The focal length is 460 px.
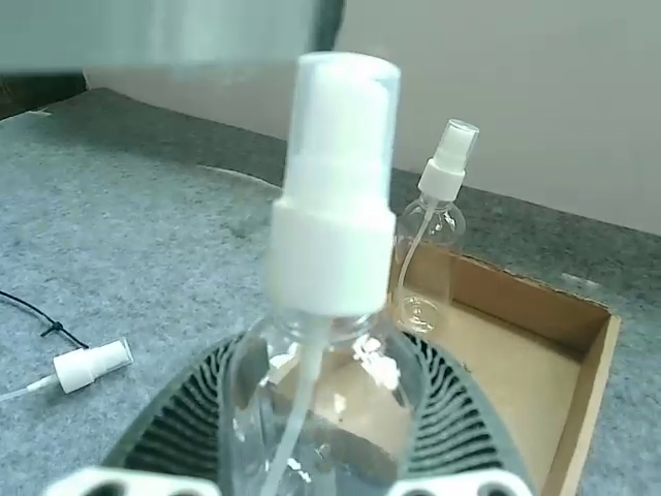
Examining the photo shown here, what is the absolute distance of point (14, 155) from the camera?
54.6cm

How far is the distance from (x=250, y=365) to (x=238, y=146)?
491 millimetres

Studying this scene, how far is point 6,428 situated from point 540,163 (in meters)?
0.46

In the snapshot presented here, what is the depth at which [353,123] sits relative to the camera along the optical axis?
83 millimetres

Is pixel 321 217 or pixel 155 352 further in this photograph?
pixel 155 352

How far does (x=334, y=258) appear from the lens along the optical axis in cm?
8.8

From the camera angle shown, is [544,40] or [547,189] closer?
[544,40]

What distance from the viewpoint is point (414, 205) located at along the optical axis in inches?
11.19

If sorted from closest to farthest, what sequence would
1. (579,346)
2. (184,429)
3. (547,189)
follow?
(184,429)
(579,346)
(547,189)

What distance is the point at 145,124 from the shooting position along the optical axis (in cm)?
61.0

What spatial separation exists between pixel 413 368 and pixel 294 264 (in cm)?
3.5

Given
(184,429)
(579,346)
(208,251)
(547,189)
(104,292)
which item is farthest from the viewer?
(547,189)

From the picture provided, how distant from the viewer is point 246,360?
0.10 meters

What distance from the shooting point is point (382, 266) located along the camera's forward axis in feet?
0.30

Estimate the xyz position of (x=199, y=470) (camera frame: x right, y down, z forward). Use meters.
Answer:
(-0.025, 0.039, 0.081)

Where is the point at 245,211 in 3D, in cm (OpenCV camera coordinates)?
(-9.4, -3.6, 45.0)

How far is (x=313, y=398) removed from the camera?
0.316ft

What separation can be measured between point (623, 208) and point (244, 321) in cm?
34.9

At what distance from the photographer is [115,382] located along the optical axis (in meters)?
0.30

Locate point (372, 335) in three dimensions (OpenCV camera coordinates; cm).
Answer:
(0.6, 1.8, 9.9)

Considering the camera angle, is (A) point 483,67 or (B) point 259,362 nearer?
(B) point 259,362

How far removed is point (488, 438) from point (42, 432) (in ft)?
0.93

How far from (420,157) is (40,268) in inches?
14.49
